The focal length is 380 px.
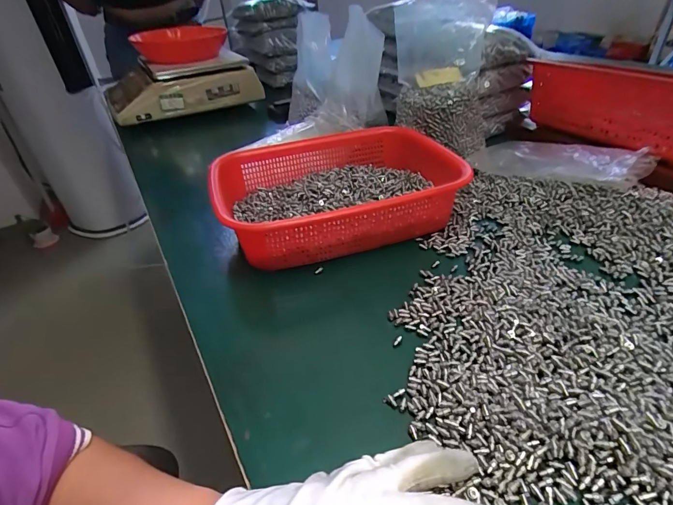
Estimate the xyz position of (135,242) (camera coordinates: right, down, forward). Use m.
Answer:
(-1.006, -0.052, 1.902)

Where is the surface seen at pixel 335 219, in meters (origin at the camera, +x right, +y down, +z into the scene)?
(-0.001, -0.032, 0.378)

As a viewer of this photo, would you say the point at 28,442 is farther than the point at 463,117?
No

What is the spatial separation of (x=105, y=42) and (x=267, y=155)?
6.565 ft

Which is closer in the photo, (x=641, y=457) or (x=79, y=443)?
(x=641, y=457)

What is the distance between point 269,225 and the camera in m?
0.356

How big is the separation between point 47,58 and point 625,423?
2.753 meters

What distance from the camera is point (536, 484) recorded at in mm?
230

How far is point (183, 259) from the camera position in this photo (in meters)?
0.460

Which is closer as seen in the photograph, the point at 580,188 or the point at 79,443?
the point at 79,443

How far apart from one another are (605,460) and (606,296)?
0.167 metres

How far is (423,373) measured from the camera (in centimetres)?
29.6

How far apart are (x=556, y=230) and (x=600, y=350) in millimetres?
183

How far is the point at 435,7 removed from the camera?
1.845 ft

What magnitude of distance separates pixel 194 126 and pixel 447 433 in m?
0.889

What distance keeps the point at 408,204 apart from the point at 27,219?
2521 millimetres

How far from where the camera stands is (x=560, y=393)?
273mm

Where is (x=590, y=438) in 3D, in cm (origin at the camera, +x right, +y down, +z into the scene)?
(16.2, 11.9, 24.3)

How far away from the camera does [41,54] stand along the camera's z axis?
2.046 metres

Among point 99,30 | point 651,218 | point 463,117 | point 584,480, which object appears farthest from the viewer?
point 99,30

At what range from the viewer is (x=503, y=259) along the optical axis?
404 mm

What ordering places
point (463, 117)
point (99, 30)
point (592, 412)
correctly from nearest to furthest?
point (592, 412) < point (463, 117) < point (99, 30)

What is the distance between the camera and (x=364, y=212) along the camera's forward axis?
37.9 centimetres
